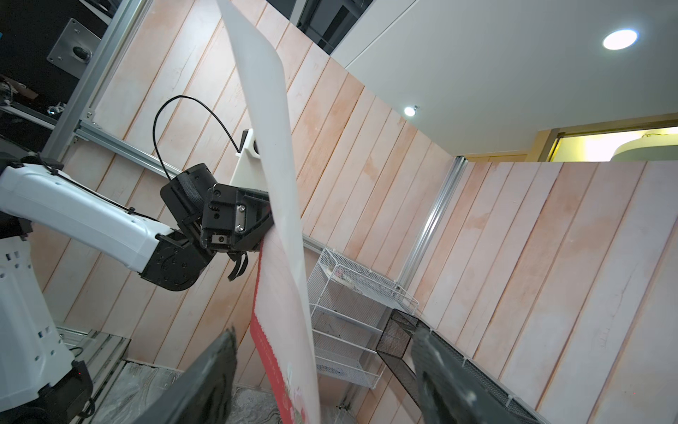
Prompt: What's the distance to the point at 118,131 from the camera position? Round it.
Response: 54 centimetres

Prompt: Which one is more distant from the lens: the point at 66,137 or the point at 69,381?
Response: The point at 66,137

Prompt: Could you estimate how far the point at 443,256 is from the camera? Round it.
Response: 78 centimetres

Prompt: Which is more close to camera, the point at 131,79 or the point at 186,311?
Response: The point at 131,79

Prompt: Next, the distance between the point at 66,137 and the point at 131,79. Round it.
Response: 17 centimetres

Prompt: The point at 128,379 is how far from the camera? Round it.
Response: 52 centimetres

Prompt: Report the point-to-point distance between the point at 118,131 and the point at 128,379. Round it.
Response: 52 centimetres

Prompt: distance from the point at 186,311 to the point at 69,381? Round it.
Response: 34 centimetres

